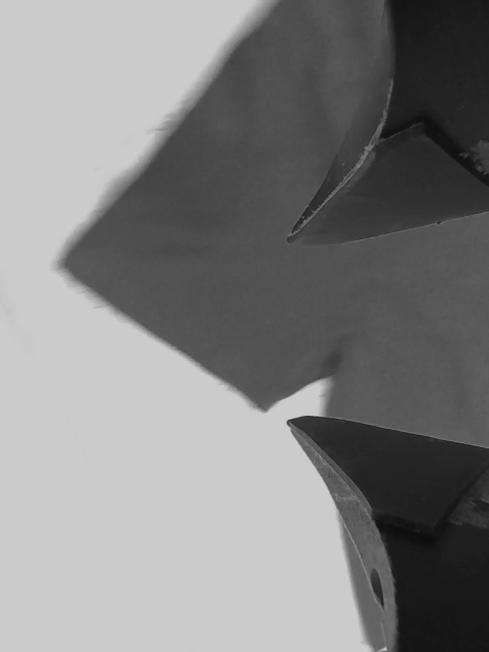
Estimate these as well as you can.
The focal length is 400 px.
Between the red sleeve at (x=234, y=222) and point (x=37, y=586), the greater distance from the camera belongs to point (x=37, y=586).
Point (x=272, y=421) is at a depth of 29.4 cm.
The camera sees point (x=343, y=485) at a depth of 9.4 cm.
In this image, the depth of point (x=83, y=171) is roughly 21.1 cm.
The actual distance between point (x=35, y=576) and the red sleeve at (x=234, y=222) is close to 35.7 cm.
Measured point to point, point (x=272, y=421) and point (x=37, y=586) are 27.4 cm apart.
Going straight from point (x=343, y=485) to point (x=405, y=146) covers 7.4 cm.
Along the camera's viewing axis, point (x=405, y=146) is 6.8 cm out.
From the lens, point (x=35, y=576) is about 35.1 cm away.
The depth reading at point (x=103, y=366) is 26.5 cm.
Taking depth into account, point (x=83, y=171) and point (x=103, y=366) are 12.2 cm apart.
